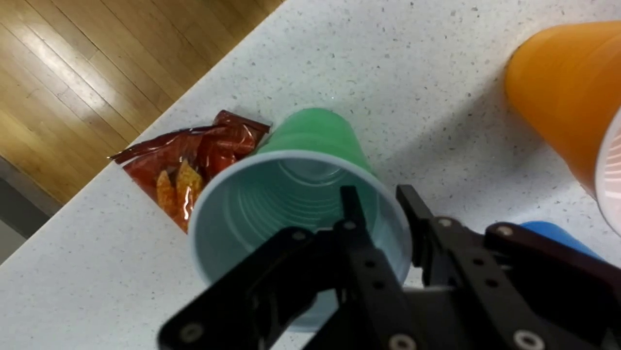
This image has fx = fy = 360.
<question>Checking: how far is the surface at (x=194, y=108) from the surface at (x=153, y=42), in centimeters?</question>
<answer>99.1</answer>
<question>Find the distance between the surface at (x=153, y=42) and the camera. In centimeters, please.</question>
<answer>107.3</answer>
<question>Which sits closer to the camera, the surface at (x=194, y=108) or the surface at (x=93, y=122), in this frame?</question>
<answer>surface at (x=194, y=108)</answer>
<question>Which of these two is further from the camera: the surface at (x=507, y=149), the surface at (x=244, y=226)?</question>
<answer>surface at (x=507, y=149)</answer>
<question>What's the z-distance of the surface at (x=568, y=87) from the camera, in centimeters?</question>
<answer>15.2</answer>
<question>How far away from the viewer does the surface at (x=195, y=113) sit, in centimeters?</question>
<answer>24.1</answer>
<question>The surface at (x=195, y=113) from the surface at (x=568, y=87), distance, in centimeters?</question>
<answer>20.9</answer>
